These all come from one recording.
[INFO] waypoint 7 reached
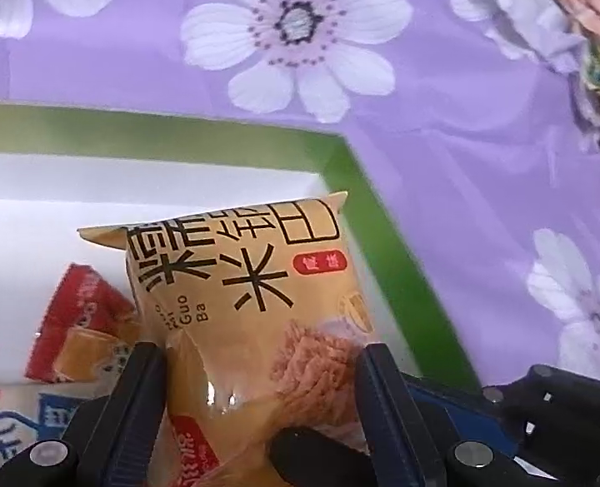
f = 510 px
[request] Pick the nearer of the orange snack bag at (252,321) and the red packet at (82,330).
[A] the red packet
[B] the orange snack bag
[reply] B
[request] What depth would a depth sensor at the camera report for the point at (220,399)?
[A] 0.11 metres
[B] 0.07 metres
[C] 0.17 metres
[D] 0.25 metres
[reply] A
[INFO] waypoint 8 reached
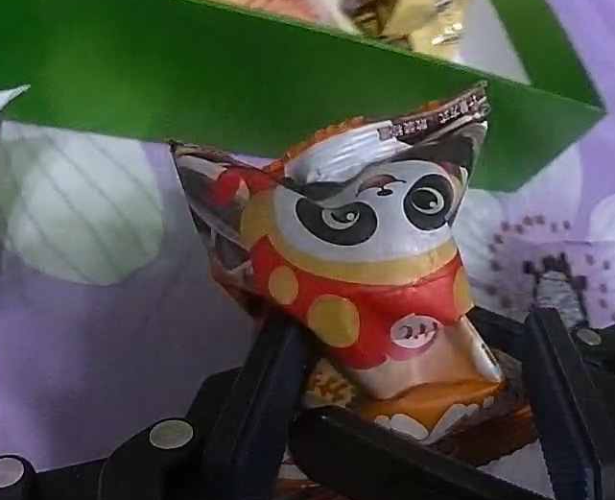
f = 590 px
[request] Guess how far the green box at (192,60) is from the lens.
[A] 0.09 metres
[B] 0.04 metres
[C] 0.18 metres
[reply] C
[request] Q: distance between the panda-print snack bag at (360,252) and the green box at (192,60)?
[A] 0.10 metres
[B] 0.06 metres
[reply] A
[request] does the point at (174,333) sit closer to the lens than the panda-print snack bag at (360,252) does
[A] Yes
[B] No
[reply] B
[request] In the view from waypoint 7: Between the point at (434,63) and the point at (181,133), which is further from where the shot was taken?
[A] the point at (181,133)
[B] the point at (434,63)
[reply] B
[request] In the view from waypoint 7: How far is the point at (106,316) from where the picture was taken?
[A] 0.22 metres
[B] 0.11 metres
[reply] A
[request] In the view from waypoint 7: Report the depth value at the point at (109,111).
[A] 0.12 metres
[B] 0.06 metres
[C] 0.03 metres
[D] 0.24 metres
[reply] D
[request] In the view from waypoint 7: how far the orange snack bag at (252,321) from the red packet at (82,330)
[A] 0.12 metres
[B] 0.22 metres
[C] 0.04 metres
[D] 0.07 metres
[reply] A
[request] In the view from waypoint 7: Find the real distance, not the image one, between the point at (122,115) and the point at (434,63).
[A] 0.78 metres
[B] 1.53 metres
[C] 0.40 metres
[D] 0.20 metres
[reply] C
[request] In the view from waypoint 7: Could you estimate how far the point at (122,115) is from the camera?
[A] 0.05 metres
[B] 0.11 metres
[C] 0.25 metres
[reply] C
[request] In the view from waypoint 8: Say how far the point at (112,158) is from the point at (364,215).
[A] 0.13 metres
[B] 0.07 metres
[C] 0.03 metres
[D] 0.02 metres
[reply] A
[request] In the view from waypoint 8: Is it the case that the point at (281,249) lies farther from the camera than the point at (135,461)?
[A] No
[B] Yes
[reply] B
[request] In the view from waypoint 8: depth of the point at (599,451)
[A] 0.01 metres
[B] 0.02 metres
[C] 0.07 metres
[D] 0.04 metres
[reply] C
